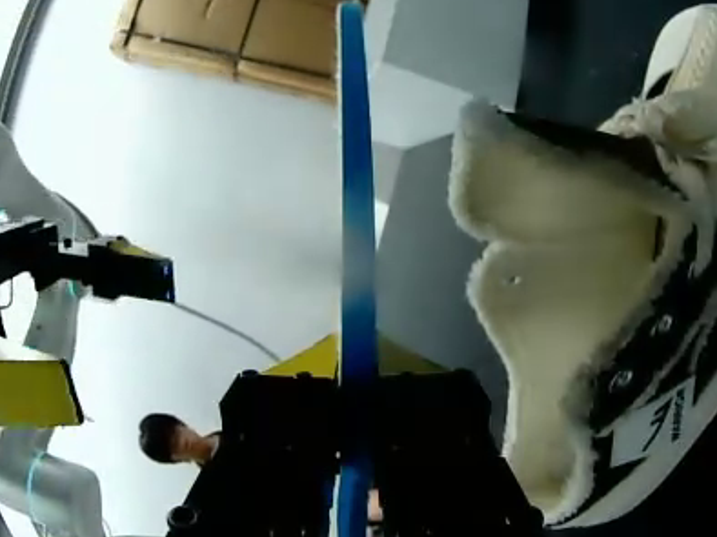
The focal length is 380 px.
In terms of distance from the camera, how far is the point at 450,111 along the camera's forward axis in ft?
1.281

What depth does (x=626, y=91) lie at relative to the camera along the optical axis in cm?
18.6

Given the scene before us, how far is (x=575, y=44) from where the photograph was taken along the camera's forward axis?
0.778 ft

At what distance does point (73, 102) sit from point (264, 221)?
105.8 centimetres

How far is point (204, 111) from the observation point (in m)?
1.352

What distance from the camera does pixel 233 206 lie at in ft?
4.785

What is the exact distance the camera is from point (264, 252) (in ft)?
4.984

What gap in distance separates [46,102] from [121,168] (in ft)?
1.876

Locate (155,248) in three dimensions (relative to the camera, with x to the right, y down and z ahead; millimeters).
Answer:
(-840, -55, 1445)

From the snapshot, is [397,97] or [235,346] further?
[235,346]

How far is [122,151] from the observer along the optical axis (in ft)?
4.381

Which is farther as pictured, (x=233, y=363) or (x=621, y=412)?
(x=233, y=363)

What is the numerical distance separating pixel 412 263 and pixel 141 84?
1.430 metres

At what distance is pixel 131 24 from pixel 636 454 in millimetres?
1744

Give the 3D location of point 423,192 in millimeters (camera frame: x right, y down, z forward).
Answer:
(94, -110, 548)

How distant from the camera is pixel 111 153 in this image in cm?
132.9

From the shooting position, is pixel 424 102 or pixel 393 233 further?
pixel 393 233

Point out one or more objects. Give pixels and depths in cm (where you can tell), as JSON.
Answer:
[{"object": "fleece-lined shoe", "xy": [630, 293]}, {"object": "insole", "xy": [352, 166], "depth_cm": 8.7}]
